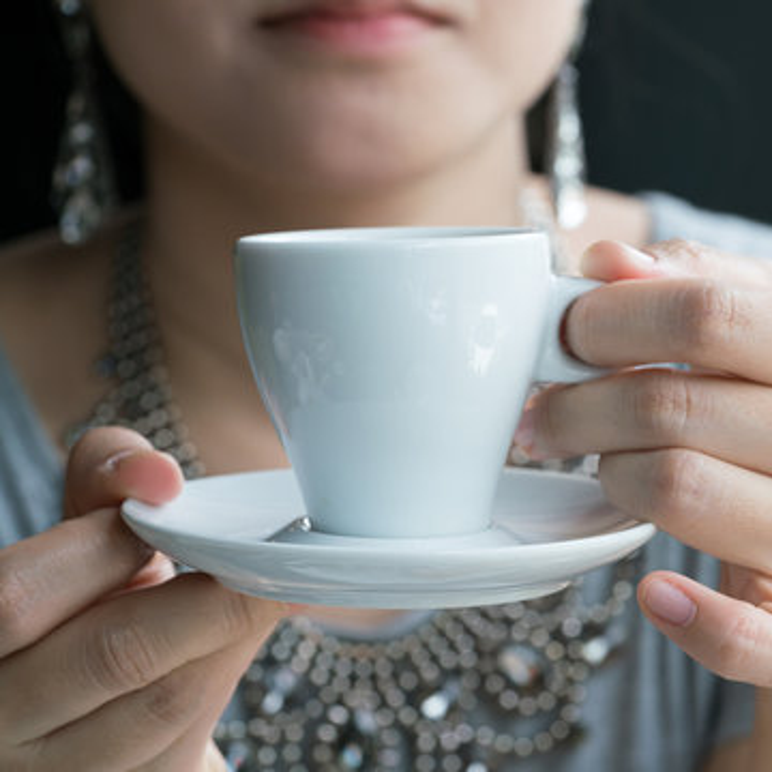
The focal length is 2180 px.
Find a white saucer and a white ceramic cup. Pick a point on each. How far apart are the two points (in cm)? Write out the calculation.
White saucer: at (389, 569), depth ≈ 53.6 cm
White ceramic cup: at (402, 365), depth ≈ 59.7 cm
Gap across the image ≈ 5.1 cm
Depth gap = 59.7 − 53.6 = 6.1 cm
Straight-line distance = √(gap across the image² + depth gap²) = √(5.1² + 6.1²) = 8.0 cm
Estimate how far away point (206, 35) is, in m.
0.811
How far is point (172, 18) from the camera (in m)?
0.818
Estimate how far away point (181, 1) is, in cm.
81.0
